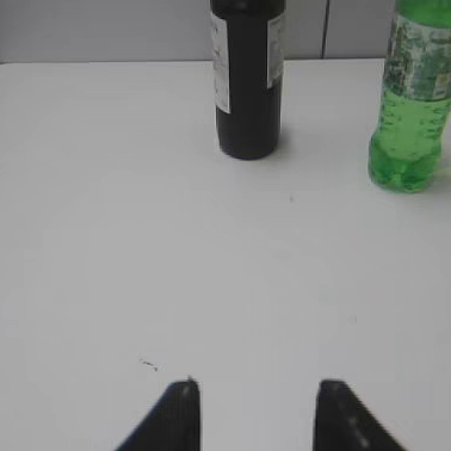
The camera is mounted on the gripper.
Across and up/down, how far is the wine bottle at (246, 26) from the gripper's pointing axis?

Left 0.2 inches / up 3.5 inches

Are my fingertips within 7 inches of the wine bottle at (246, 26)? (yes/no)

No

